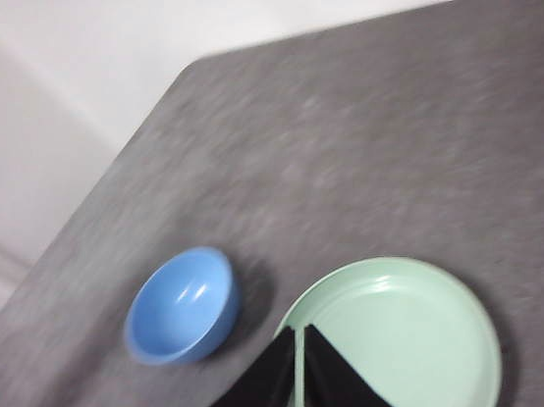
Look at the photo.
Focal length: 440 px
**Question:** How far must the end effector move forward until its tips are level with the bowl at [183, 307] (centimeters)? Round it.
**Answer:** 36

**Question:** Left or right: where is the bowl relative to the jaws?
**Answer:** left

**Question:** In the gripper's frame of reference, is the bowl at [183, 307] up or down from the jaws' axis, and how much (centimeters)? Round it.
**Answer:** down by 20

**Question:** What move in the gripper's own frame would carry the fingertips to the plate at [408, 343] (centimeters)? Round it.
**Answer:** right by 9; down by 15; forward by 22

